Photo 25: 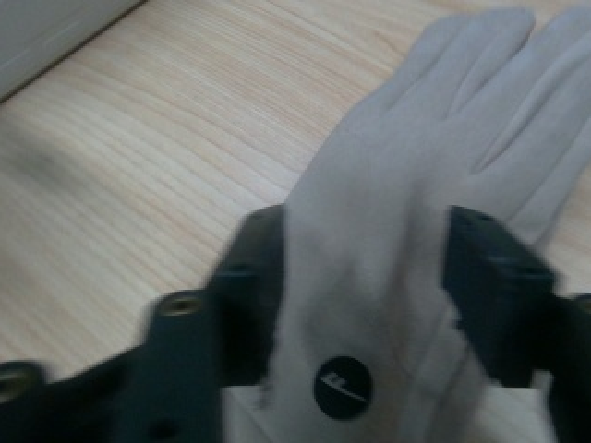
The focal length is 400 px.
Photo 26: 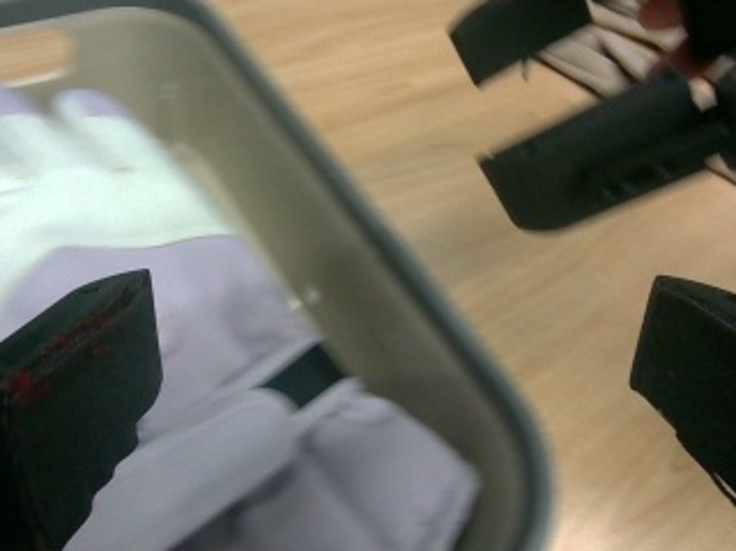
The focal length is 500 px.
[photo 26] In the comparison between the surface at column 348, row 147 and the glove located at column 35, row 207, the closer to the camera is the glove located at column 35, row 207.
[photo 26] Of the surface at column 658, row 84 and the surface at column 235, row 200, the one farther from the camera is the surface at column 235, row 200.
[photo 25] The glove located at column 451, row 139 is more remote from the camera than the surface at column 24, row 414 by 0.063 m.
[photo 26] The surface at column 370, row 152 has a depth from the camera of 0.317 m.
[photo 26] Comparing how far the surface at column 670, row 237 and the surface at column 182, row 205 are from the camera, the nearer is the surface at column 182, row 205.
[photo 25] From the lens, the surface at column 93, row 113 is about 0.211 m away.
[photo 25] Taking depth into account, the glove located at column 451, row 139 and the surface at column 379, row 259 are 0.042 m apart.
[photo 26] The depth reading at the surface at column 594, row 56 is 0.406 m.
